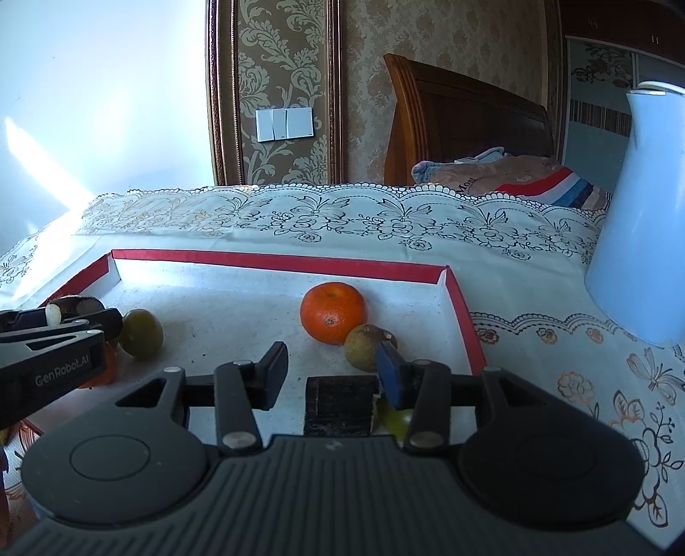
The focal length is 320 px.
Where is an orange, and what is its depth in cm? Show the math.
Pixel: (334, 307)
Edges: (309, 334), (355, 288)
Size in the image = sqrt((355 - 309)**2 + (334 - 288)**2) = 65 px
Actual size ~ 4.2 cm
Distance from the camera = focal length * actual size / size in the image = 320 * 4.2 / 65 = 20.7 cm
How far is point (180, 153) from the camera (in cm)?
74.0
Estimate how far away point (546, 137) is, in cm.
181.8
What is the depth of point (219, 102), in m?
0.689
